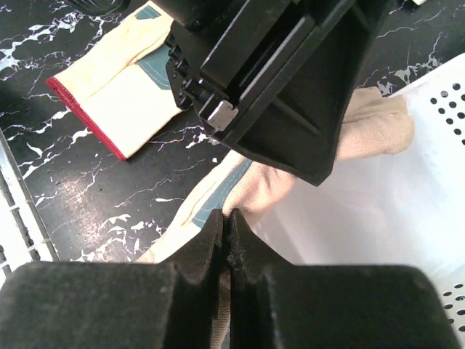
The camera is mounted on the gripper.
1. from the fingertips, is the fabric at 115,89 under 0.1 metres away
No
